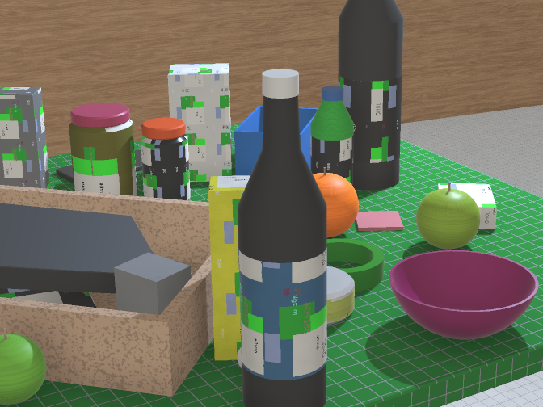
[request] Which object lies further away from the lens, the tile @ 379,220 or the bowl @ 462,291?
[reply] The tile.
[request] Estimate the distance between the camera and pixel 153,305.
[reply] Around 106.5 cm.
[request] So how far away from us is the bottle @ 283,262 in this picture?
[reply] Around 89.4 cm.
[request] I wonder if pixel 373,251 is further away from the camera than pixel 57,175. Reply YES or NO.
[reply] NO.
